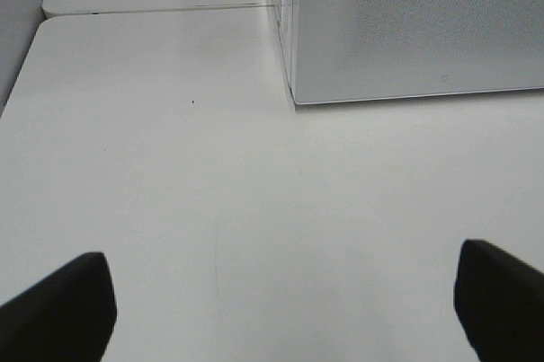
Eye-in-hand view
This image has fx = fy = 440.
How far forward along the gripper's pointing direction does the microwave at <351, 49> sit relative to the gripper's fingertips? 40.8 centimetres
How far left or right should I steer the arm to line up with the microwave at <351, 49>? 7.7 centimetres to the right
